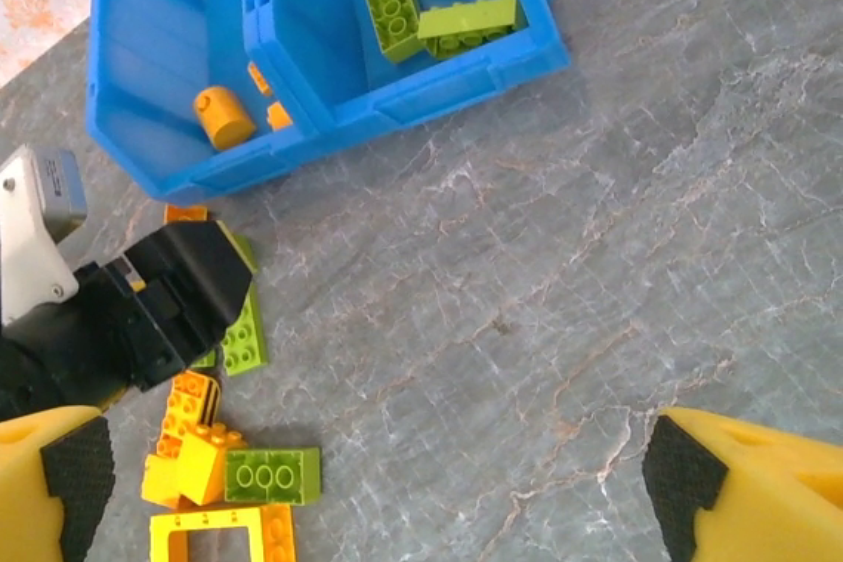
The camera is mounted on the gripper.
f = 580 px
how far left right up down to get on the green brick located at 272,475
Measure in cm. 6.6 cm left, then 23.7 cm down
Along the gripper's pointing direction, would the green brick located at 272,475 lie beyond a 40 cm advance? no
